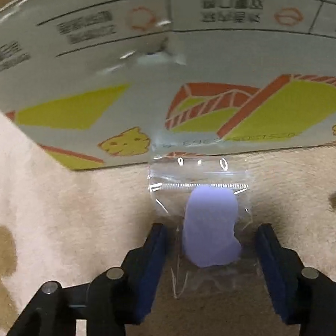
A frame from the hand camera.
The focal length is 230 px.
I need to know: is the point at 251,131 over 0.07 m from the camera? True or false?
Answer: True
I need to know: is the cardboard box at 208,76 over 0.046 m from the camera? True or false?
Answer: True
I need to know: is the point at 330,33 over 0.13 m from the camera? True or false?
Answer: False
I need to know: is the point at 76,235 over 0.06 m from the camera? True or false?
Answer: True
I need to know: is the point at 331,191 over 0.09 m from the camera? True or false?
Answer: True
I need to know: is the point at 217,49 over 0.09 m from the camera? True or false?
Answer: False
